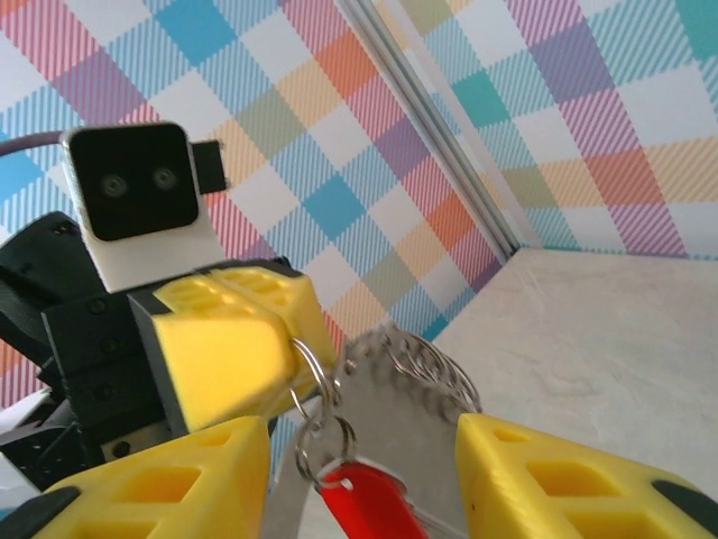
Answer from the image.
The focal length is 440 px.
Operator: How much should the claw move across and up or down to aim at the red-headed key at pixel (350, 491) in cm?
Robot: left by 0.2, then down by 2.6
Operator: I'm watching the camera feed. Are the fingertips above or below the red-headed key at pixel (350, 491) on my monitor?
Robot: above
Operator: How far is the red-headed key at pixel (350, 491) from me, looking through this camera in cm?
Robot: 11.0
